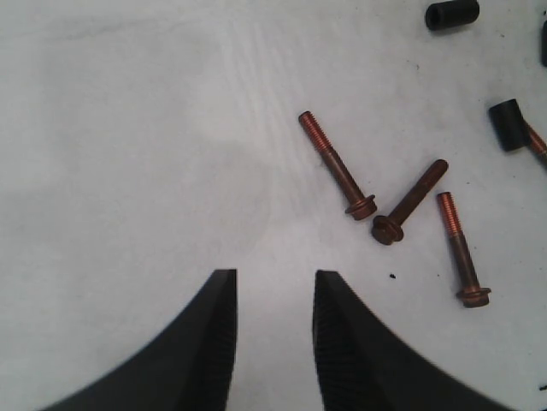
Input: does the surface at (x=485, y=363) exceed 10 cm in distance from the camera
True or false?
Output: true
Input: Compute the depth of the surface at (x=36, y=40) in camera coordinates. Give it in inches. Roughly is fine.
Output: ~9 in
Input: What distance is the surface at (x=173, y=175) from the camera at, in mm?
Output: ~231 mm
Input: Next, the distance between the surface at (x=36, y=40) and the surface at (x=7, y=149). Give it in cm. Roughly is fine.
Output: ~6 cm
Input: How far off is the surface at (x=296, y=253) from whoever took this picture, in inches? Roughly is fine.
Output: ~10 in
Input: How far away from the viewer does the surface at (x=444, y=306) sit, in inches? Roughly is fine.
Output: ~11 in
